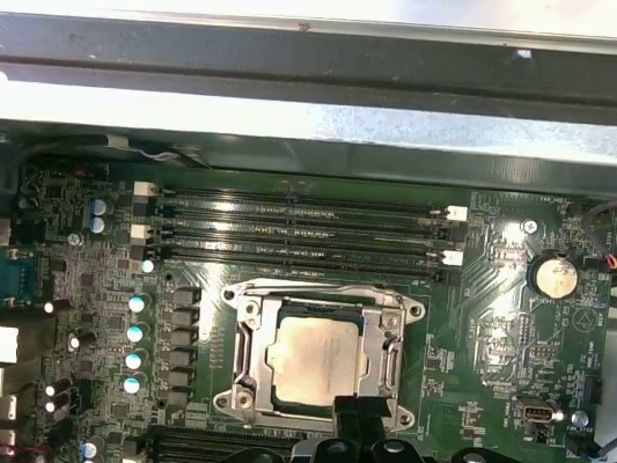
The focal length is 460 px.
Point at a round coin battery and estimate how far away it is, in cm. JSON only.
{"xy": [555, 274], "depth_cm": 22.5}
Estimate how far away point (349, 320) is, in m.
0.229
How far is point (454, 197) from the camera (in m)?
0.229
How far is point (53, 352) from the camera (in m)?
0.241
